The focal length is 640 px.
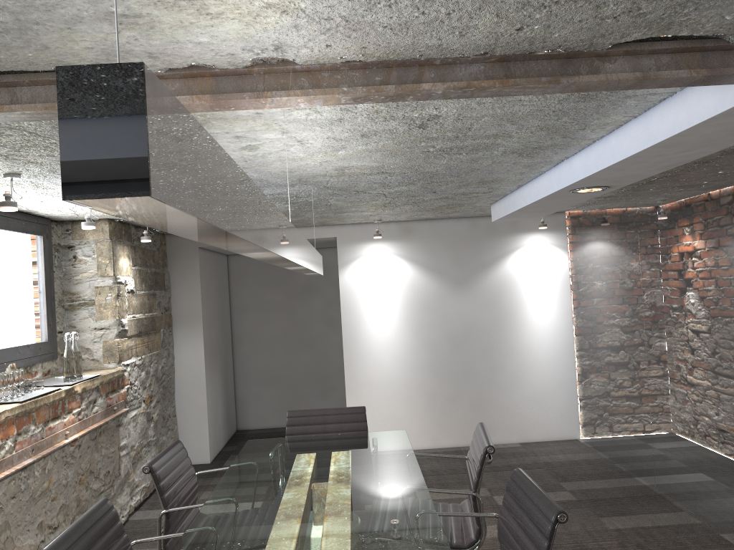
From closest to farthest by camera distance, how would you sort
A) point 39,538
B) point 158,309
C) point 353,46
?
point 353,46, point 39,538, point 158,309

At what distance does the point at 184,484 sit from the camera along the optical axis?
9.83ft

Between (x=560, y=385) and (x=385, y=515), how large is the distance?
4072 millimetres

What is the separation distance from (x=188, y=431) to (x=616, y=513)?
373cm

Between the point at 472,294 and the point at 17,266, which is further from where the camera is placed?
the point at 472,294

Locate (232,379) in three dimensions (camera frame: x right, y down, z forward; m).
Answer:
(-1.52, 1.19, 7.18)

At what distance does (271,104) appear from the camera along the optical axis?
1.75 metres

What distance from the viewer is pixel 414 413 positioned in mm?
5949

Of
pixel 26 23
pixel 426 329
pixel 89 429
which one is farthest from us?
pixel 426 329

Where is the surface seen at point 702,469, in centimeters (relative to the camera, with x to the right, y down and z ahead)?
(204, 118, 386)

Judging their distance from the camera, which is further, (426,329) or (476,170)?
(426,329)

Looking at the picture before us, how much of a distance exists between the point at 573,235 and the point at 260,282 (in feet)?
11.4

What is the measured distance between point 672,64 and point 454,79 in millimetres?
610

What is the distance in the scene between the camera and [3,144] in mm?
2344

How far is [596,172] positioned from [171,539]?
2.53 meters

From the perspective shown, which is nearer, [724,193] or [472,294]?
[724,193]

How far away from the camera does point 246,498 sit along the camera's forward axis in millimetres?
2607

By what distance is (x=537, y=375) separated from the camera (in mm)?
5983

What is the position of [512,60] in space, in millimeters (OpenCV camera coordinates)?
(400, -589, 1745)

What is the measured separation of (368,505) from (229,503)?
22.4 inches

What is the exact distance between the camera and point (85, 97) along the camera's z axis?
0.53 metres

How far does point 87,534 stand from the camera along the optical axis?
2067mm

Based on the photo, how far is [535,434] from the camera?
5.97 metres
